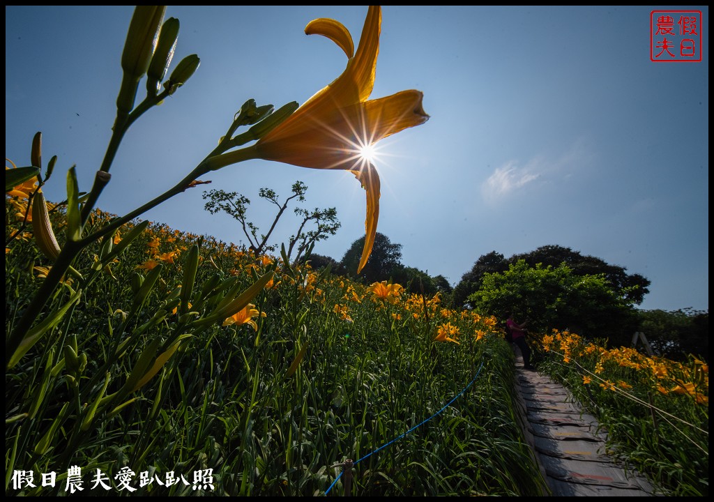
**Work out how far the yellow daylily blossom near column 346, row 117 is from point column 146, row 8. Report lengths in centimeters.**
9 centimeters

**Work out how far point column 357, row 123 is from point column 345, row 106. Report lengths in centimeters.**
1 centimeter

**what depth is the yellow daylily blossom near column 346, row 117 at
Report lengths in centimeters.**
18 centimeters

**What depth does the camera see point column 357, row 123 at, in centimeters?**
18 centimeters

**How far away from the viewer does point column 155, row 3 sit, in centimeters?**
15 centimeters

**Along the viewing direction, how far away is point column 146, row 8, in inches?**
6 inches

